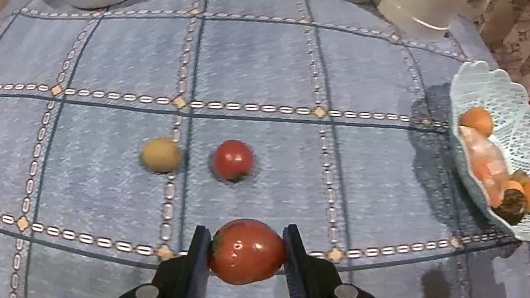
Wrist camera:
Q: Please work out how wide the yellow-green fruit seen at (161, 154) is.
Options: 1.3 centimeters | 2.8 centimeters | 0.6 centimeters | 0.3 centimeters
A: 2.8 centimeters
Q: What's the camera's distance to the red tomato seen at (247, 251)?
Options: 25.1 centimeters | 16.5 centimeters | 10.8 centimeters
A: 10.8 centimeters
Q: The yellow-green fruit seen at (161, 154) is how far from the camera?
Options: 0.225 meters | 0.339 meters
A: 0.225 meters
